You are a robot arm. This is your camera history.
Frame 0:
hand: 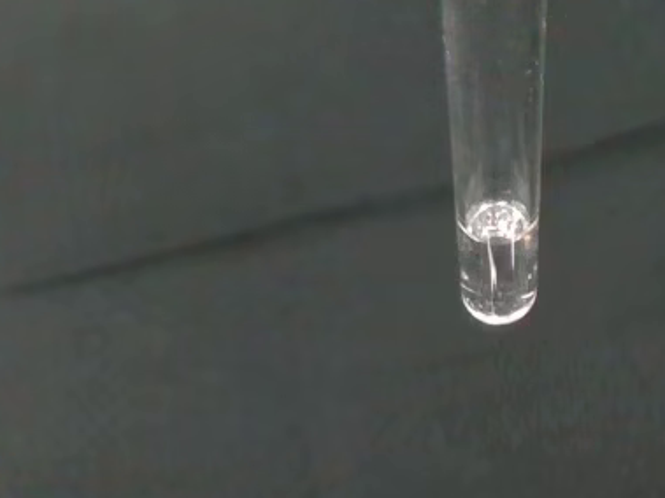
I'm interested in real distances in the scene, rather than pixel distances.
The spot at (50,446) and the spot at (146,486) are 51mm apart.
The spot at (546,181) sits 485mm from the camera.
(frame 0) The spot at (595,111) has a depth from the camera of 508mm.
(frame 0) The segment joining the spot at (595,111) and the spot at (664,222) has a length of 78mm.
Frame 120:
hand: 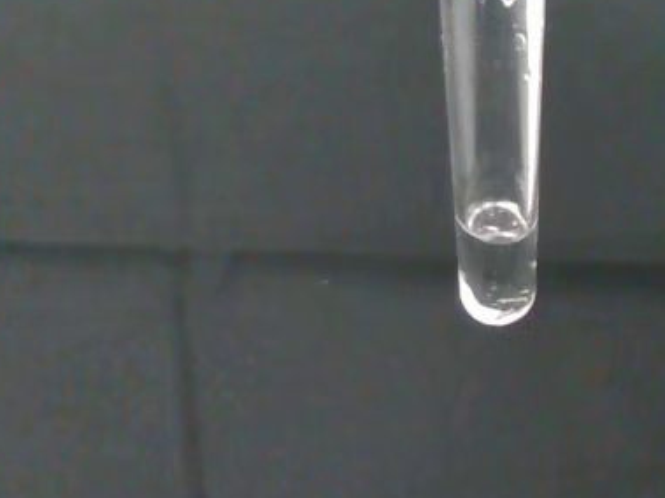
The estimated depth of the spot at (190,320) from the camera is 506mm.
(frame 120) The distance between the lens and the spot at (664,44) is 792mm.
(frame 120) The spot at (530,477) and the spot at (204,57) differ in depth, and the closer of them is the spot at (530,477).
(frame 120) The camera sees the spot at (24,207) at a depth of 534mm.
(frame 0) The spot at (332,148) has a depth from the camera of 533mm.
